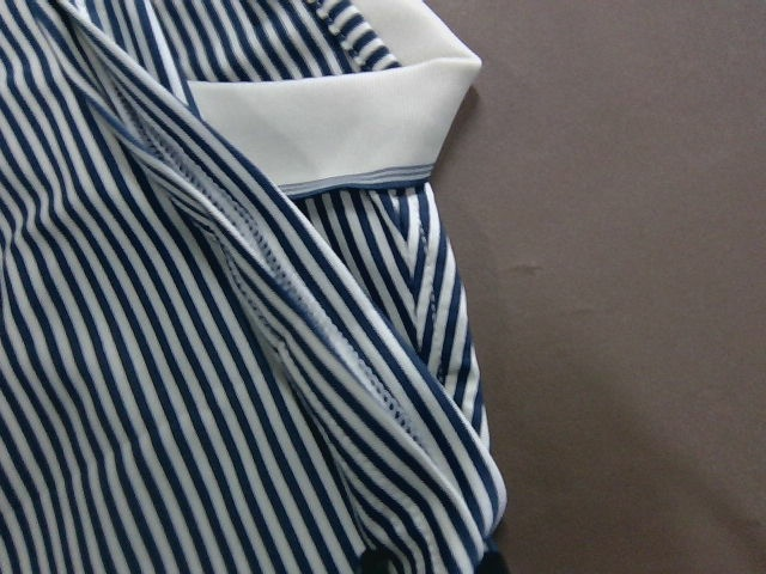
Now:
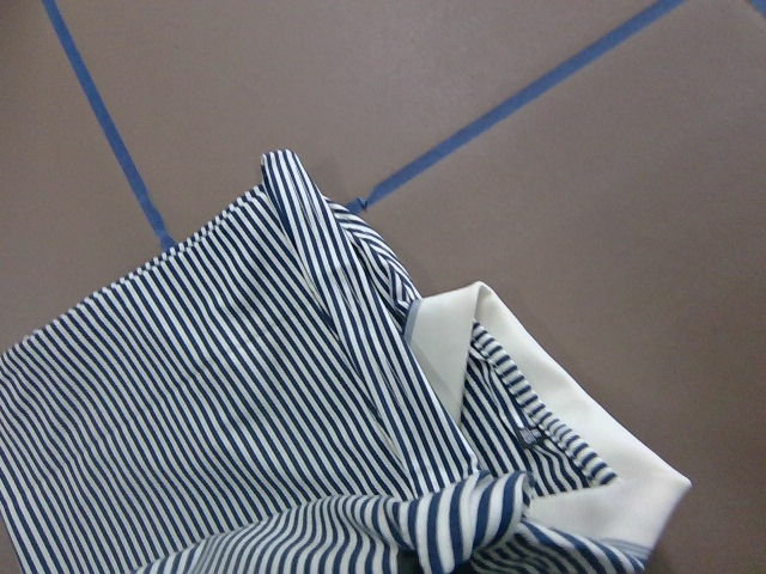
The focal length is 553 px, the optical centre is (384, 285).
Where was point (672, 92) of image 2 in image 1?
out of view
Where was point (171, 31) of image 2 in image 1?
out of view
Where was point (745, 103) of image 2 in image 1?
out of view
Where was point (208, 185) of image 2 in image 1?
out of view
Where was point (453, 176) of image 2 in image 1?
out of view
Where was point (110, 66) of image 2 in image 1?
out of view
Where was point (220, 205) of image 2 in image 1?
out of view
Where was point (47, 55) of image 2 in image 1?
out of view
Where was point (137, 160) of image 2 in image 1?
out of view
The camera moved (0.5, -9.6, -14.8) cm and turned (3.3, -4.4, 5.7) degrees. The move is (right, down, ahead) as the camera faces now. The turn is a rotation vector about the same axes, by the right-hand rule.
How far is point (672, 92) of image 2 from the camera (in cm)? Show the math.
Match in image 1: out of view, so can't triangulate
Estimated depth: about 33.0 cm
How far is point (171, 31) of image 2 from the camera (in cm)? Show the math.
Match in image 1: out of view, so can't triangulate
Estimated depth: about 41.3 cm
